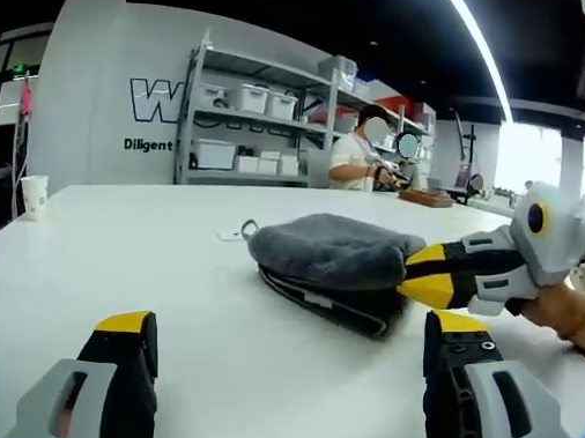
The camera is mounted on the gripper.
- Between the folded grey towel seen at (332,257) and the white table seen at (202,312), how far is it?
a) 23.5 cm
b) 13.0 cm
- b
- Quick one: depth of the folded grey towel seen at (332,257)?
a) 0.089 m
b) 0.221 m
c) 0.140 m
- b
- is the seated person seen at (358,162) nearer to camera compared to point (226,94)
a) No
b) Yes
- b
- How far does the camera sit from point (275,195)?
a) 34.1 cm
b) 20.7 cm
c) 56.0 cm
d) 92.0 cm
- d
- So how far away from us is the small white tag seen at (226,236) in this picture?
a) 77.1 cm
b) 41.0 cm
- b
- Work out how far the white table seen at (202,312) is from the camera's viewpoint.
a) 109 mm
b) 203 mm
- b
